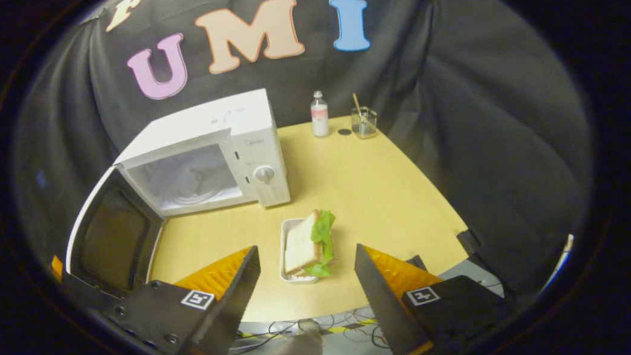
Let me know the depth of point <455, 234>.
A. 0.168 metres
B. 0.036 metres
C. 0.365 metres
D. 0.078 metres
C
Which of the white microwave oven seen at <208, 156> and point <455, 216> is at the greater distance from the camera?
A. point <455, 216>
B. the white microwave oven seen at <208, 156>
B
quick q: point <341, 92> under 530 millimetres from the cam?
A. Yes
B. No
B
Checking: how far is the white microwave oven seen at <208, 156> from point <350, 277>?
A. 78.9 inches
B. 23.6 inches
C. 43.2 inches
B
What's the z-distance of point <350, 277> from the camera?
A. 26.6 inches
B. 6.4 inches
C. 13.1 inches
C
